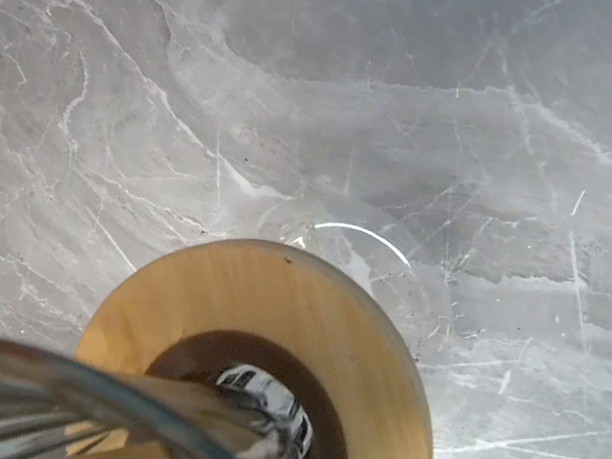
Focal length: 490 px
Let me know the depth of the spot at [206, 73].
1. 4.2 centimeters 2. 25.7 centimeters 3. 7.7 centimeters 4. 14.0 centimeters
2
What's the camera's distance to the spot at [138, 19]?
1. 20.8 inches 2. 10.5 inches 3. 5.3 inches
2
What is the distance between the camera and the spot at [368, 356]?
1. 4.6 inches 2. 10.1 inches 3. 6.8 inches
1
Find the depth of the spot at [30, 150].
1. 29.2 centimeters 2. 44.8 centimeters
1
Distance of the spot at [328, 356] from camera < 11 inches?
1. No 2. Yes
2
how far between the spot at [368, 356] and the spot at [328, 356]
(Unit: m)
0.010 meters
